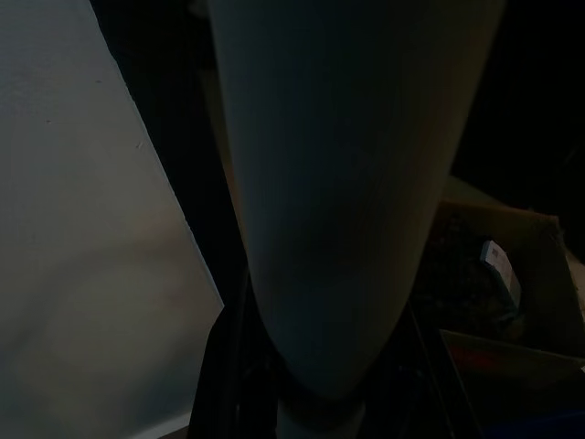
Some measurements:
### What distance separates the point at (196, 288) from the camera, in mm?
329 millimetres

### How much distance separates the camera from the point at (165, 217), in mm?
256 millimetres

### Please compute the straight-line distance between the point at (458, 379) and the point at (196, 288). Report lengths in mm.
292 millimetres

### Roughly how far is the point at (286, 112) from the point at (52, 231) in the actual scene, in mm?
235 millimetres

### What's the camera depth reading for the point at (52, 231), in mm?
230 millimetres

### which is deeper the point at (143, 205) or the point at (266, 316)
the point at (143, 205)

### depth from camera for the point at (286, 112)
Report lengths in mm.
50 millimetres

